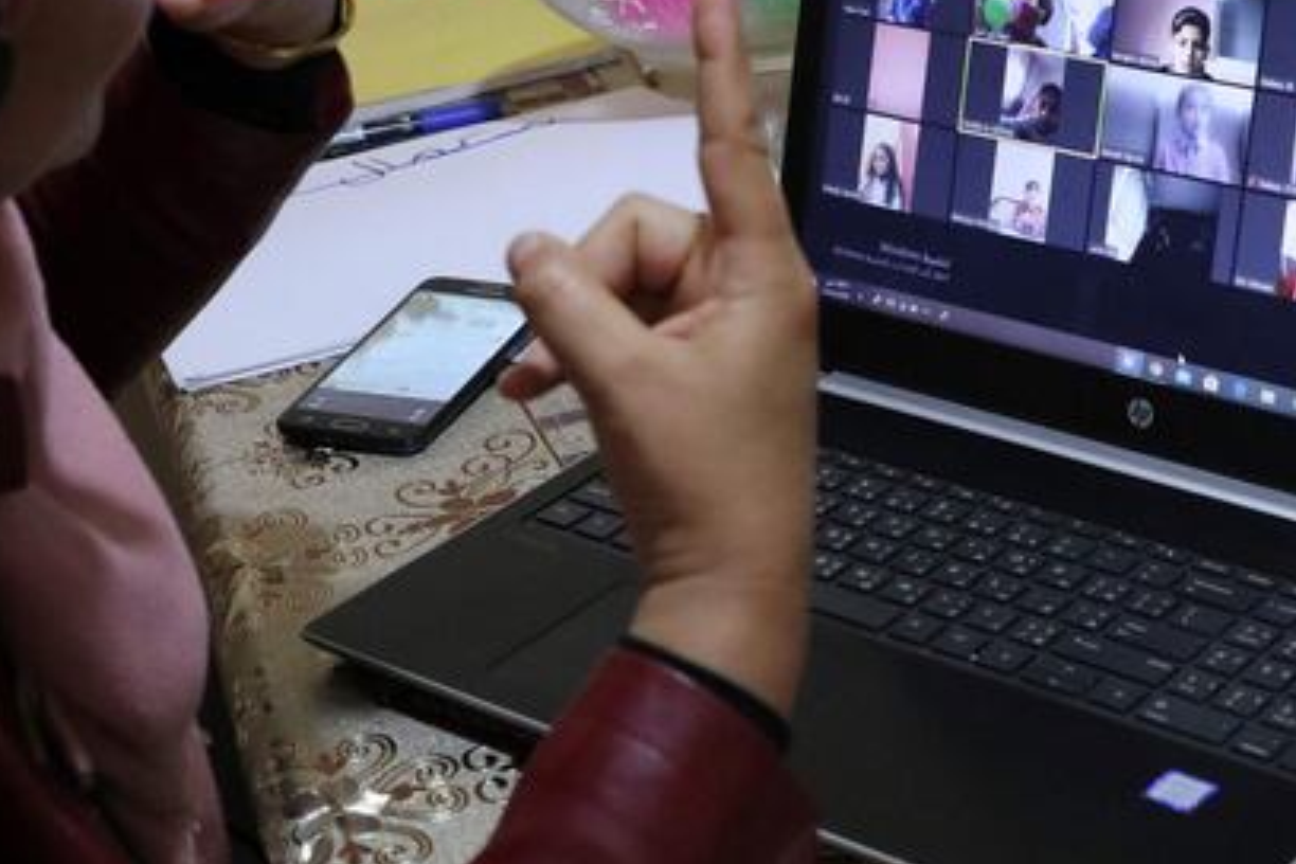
Compute the depth of the smartphone in camera coordinates. In feet, please. Number only.
4.4
The jacket sleeve at pixel (173, 192) is how far from the camera, in feet? Number only.
4.2
What's farther from the viewpoint: the laptop keyboard or the blue pen at pixel (459, 112)?
blue pen
